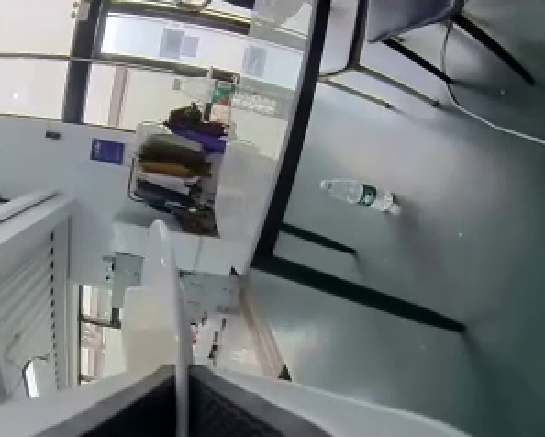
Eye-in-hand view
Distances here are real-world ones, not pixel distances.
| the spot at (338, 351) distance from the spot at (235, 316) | 2.62m. |
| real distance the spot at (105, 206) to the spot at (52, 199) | 0.78m. |
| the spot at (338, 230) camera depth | 1.62m. |
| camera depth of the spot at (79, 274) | 3.55m. |
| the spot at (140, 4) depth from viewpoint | 3.17m. |
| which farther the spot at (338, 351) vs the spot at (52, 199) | The spot at (52, 199). |
